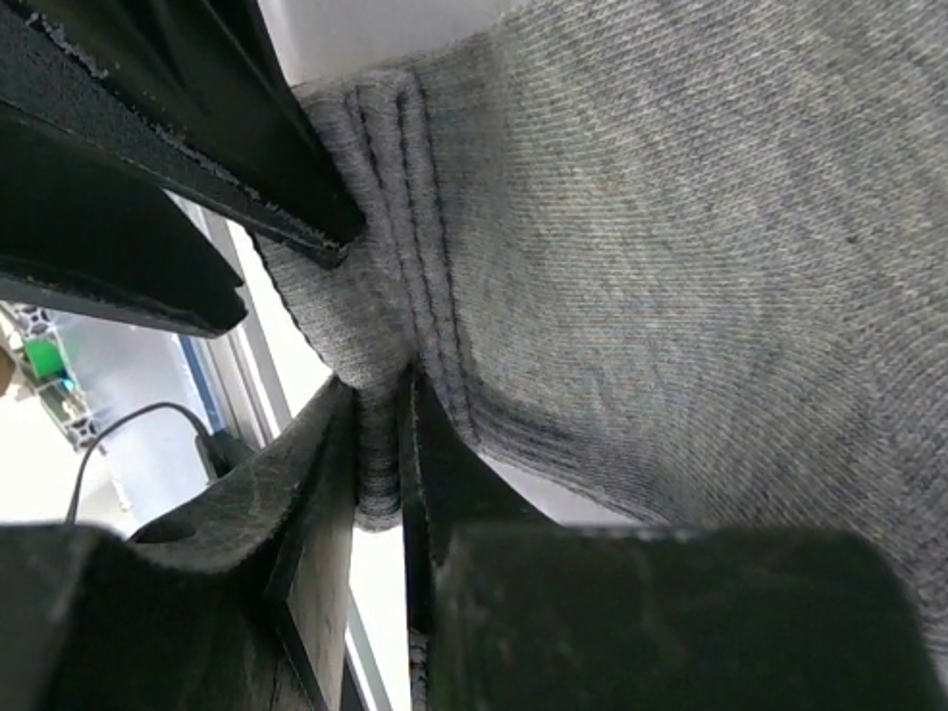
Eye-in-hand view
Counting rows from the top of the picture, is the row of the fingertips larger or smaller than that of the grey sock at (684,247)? Larger
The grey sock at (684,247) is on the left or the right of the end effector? Right
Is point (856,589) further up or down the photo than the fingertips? Down
